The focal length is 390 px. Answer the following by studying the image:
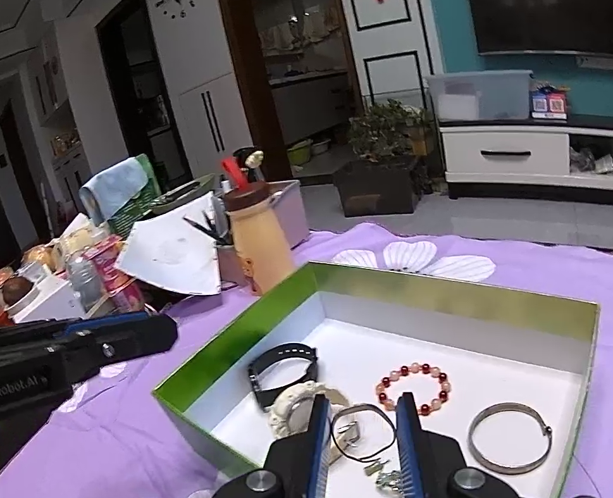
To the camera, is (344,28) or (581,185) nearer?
(581,185)

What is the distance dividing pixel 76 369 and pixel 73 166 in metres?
4.328

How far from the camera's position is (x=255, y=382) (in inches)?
12.18

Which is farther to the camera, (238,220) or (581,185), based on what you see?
(581,185)

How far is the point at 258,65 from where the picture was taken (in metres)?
2.662

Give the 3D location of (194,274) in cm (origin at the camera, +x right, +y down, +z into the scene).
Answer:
(-15.6, 3.2, 52.5)

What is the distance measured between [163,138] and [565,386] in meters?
4.376

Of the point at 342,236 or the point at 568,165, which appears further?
the point at 568,165

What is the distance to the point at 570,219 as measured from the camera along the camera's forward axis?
1.370 m

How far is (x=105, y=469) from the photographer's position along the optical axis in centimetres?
29.3

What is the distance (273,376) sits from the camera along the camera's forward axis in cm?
35.3

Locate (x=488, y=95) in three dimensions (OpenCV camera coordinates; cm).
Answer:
(78.2, -72.4, 153.1)

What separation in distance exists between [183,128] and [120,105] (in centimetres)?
109.9

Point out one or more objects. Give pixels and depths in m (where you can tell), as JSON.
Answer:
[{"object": "cream watch", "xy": [296, 404], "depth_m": 0.270}, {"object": "red-pink bead bracelet", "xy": [414, 387]}]

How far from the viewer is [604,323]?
0.284m

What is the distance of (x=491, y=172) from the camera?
164.4 centimetres

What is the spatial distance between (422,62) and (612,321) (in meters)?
1.935

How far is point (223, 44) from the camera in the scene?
2488 mm
